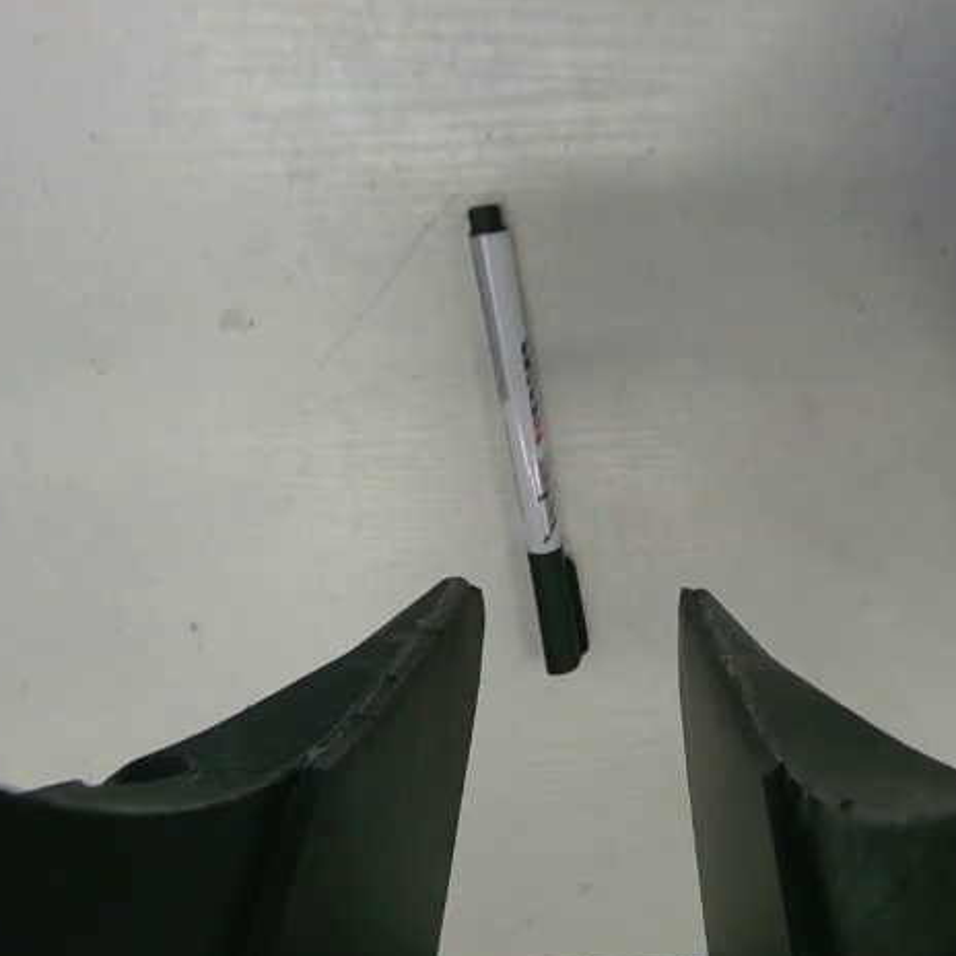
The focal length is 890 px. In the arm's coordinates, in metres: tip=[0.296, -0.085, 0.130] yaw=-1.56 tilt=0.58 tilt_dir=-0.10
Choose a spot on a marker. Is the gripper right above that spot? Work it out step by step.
Marker: at (491, 242)
Where the gripper would land: (561, 431)
Gap right in the image ~ -0.018 m
Gap up in the image ~ 0.054 m
Image right, in the arm's axes = (cos(yaw), sin(yaw)) = (cos(-1.56), sin(-1.56)) = (0.011, -1.000)
Image up, in the arm's axes = (-sin(yaw), cos(yaw)) = (1.000, 0.011)
Move = gap right * image right + gap up * image up = -0.018 * (0.011, -1.000) + 0.054 * (1.000, 0.011) = (0.054, 0.019) m
New position = tip + move = (0.296, -0.085) + (0.054, 0.019) = (0.350, -0.066) m
Distance to move = sqrt(0.054**2 + 0.019**2) = 0.057 m
Lined up (within 0.02 m)? 0.057 >= 0.02, so no
